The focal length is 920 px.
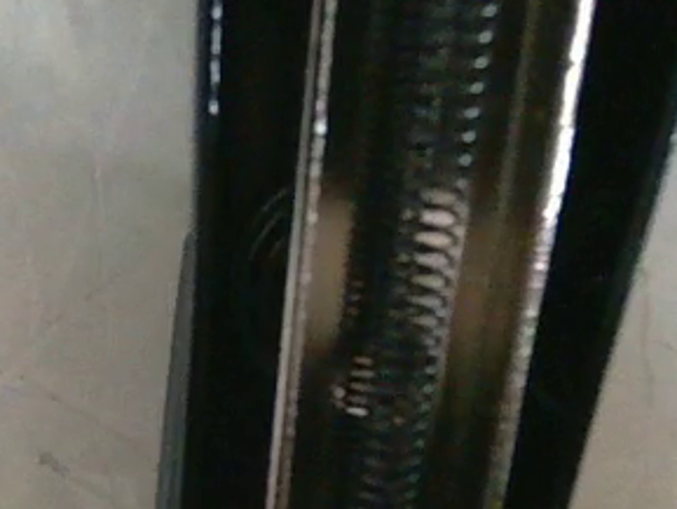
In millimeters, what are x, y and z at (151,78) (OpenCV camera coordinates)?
(-14, -13, 68)

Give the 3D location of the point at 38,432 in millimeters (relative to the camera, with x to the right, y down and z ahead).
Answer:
(-26, 15, 75)

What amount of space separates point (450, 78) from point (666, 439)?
49 millimetres

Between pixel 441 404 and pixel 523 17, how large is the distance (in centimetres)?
2.0

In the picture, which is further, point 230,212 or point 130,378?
point 130,378

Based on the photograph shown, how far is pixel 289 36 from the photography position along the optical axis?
0.05 metres

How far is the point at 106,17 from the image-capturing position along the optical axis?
0.216 feet

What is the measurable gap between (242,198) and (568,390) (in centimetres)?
2.1

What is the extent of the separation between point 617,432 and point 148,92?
0.160 ft

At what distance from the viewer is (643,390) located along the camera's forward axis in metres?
0.08

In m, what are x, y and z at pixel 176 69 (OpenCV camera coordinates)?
(-0.012, -0.013, 0.067)

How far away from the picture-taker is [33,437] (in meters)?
0.08

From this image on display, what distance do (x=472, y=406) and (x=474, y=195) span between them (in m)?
0.01

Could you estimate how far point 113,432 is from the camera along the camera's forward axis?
76mm

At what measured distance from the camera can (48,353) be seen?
0.241ft

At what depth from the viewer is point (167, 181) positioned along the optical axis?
0.230 ft

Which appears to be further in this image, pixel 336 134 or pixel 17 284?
pixel 17 284

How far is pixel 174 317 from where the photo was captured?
0.240 ft

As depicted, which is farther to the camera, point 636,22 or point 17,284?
point 17,284

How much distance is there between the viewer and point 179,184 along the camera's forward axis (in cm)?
7.0
